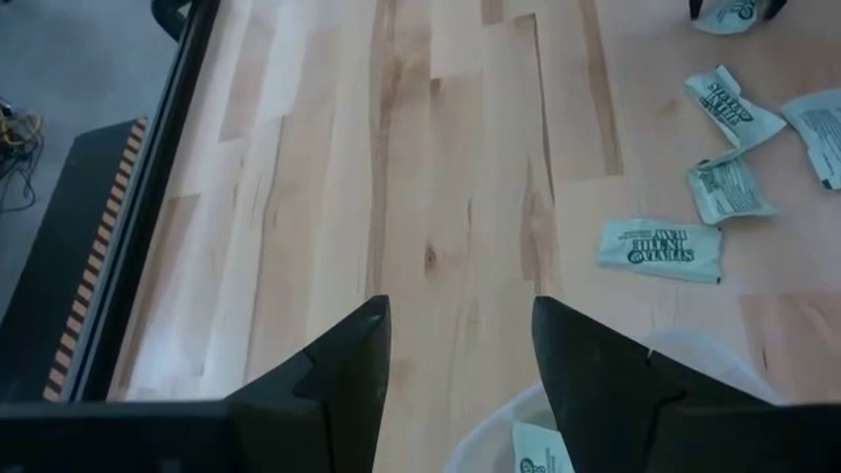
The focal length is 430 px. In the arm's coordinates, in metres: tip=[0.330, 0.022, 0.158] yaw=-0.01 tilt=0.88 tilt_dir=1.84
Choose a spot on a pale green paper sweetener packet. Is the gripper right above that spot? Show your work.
Pale green paper sweetener packet: pixel (749, 124)
Spot straight below the gripper: (531, 395)
Error right in the image ≈ 0.145 m
Error up in the image ≈ 0.139 m
Image right, in the arm's axes = (cos(yaw), sin(yaw)) = (cos(-0.01), sin(-0.01)) = (1.000, -0.010)
Image up, in the arm's axes = (-sin(yaw), cos(yaw)) = (0.010, 1.000)
Move = error right · image right + error up · image up = 0.145 · (1.000, -0.010) + 0.139 · (0.010, 1.000) = (0.146, 0.138) m
New position = tip + move = (0.330, 0.022) + (0.146, 0.138) = (0.476, 0.160) m
Distance to move = √(0.146² + 0.138²) = 0.201 m
Lined up (within 0.02 m)? 0.201 ≥ 0.02, so no
